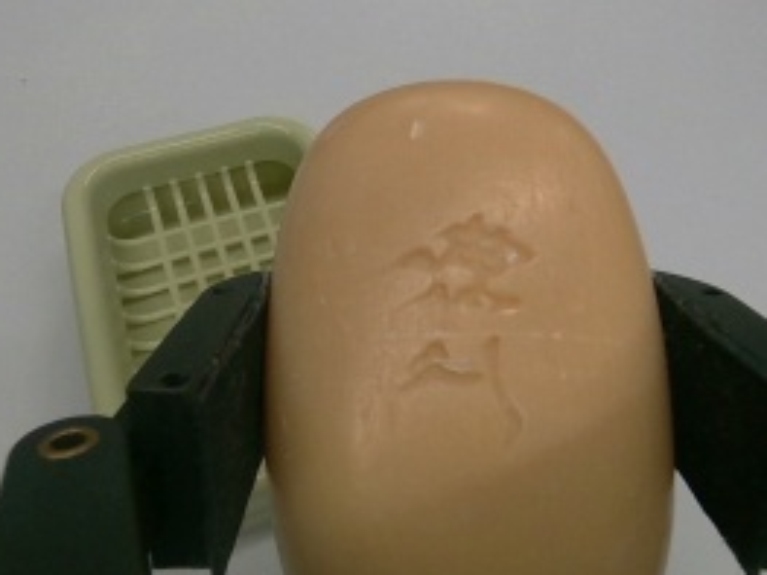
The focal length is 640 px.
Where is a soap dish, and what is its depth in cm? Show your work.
Location: (173, 202)
Endpoints: (76, 310), (277, 120)
Size in pixels = √((277 - 76)² + (310 - 120)²) = 277 px
Physical size ≈ 8.9 cm
Depth = focal length × physical size / size in pixels = 640 × 8.9 / 277 = 20.6 cm
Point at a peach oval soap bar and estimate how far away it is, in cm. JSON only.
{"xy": [470, 459], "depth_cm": 7.2}
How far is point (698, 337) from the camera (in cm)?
8.1
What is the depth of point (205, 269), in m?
0.201
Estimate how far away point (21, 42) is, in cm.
27.4
